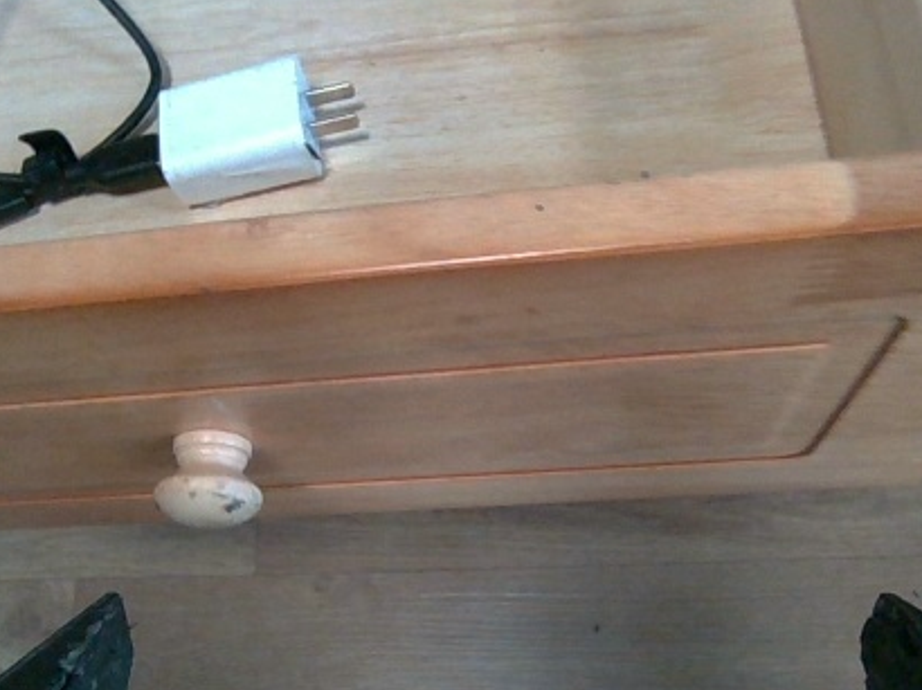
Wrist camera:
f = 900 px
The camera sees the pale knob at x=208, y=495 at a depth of 203 millimetres.
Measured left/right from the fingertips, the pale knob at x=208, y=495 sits 53 millimetres to the left.
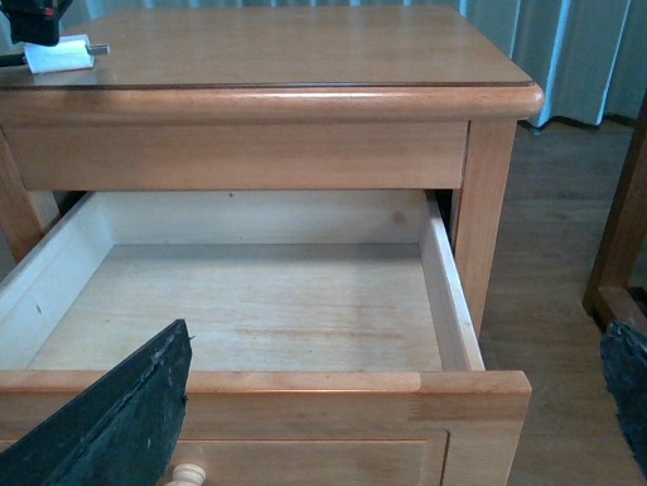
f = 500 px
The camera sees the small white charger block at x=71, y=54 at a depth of 406 millimetres.
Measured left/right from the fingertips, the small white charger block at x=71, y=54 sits 233 millimetres to the left.
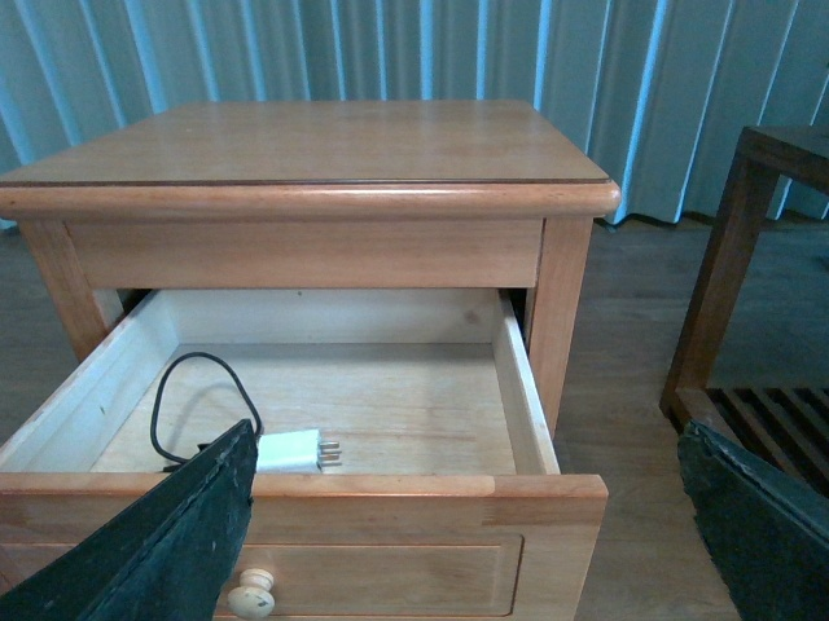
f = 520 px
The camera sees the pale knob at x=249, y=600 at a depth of 270 millimetres.
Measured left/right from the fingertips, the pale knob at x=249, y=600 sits 96 millimetres to the left.
